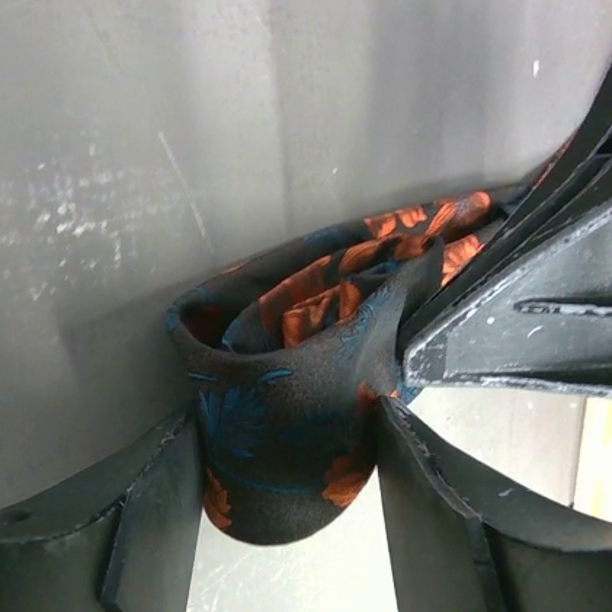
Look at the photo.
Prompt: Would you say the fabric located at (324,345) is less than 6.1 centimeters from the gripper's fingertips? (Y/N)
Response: Y

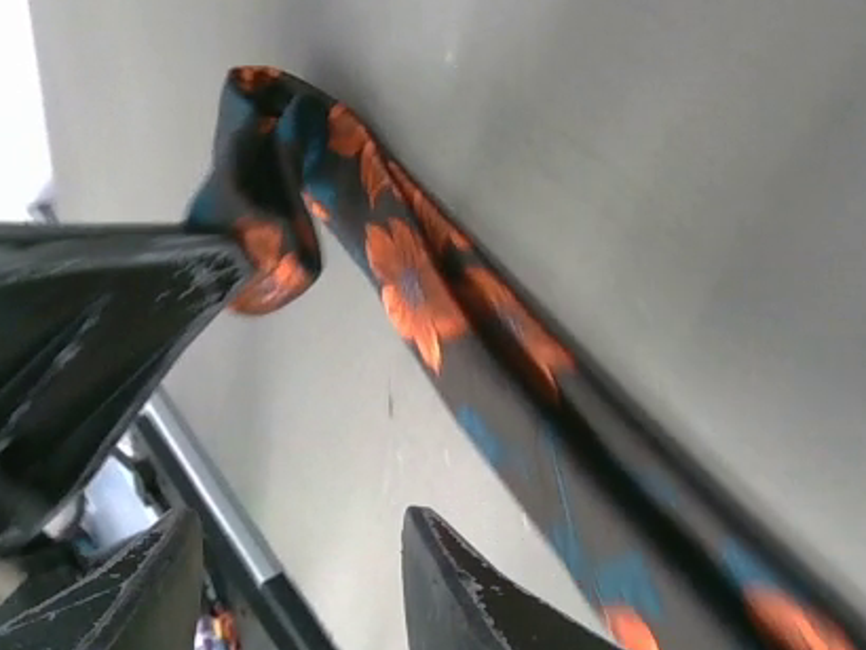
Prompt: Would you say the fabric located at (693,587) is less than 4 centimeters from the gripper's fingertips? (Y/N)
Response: N

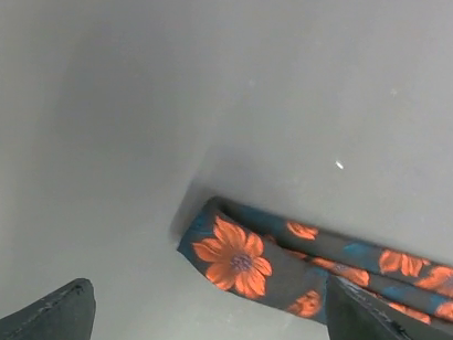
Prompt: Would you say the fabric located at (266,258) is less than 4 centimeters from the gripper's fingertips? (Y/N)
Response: N

